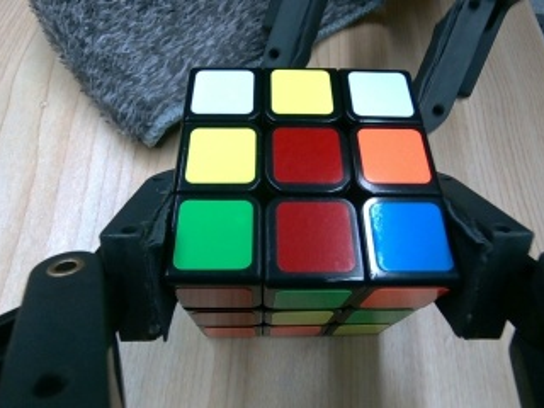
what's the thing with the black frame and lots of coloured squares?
a rubik's cube
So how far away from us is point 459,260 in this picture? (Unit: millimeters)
72 mm from the camera.
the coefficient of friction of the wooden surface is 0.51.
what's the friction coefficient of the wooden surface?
the wooden surface has a friction coefficient of 0.51.
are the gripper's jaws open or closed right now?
closed around an object
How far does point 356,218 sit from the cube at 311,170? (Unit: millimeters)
Just about 13 mm.
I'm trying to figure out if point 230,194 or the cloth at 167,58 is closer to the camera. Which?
Point 230,194, by the look of it.
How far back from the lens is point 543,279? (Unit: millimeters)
Looks like 62 mm.
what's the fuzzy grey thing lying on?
it's lying on a wooden surface.
